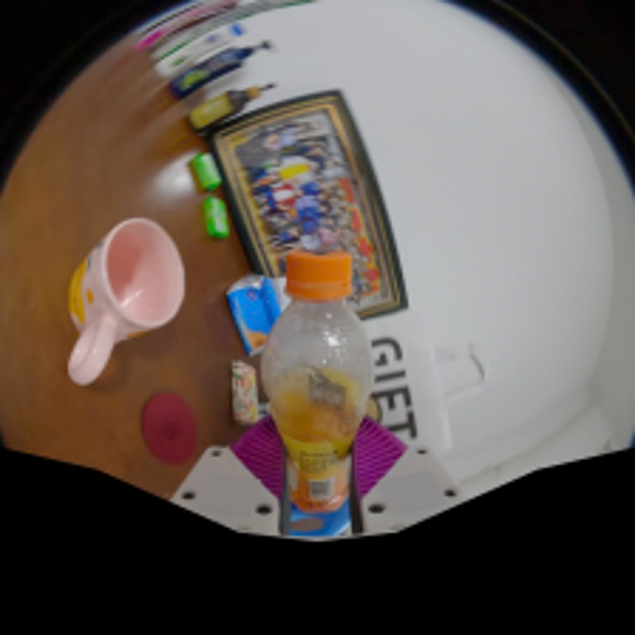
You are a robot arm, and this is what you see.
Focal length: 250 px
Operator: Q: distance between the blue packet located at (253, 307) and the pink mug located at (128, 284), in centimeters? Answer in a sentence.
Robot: Going straight from the blue packet located at (253, 307) to the pink mug located at (128, 284) covers 26.7cm.
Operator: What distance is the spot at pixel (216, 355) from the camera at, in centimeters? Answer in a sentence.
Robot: In this image, the depth of the spot at pixel (216, 355) is roughly 37.8cm.
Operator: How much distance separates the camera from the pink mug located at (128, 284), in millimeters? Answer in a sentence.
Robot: The z-distance from the camera to the pink mug located at (128, 284) is 208mm.
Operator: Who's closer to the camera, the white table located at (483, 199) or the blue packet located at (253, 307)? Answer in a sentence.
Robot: Looking at the white table located at (483, 199) and the blue packet located at (253, 307), the camera sits closer to the blue packet.
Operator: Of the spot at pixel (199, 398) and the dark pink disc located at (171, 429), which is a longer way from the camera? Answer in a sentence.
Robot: Comparing the spot at pixel (199, 398) with the dark pink disc located at (171, 429), the object at greater depth is the spot at pixel (199, 398).
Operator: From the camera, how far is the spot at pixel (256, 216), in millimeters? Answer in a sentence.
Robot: In camera coordinates, the spot at pixel (256, 216) has a depth of 543mm.
